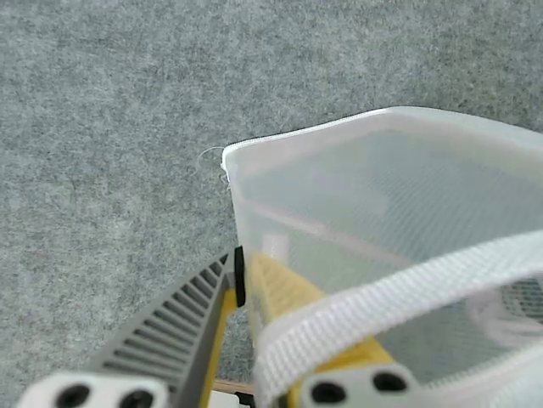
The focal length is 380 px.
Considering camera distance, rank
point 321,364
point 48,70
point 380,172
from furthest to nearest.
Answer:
point 48,70 → point 380,172 → point 321,364

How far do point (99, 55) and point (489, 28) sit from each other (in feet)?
0.87

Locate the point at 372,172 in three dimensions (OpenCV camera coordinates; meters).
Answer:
(0.060, -0.015, 0.212)

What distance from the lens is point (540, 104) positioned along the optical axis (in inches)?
10.89

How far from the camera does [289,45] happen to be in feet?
0.85

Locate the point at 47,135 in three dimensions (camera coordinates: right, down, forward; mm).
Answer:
(-140, -42, 253)

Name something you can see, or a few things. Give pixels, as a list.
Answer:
- pouch (381, 195)

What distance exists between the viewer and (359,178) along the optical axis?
212 mm

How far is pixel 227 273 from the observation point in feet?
0.33

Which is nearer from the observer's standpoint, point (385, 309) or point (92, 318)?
point (385, 309)

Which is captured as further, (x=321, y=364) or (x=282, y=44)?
(x=282, y=44)

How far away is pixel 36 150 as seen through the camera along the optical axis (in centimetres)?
25.4

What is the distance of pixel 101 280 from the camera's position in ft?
0.87

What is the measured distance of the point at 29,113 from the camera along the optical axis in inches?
9.88

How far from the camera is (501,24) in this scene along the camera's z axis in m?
0.27

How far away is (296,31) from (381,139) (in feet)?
0.32

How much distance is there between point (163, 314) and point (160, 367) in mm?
15

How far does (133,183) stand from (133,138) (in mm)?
29
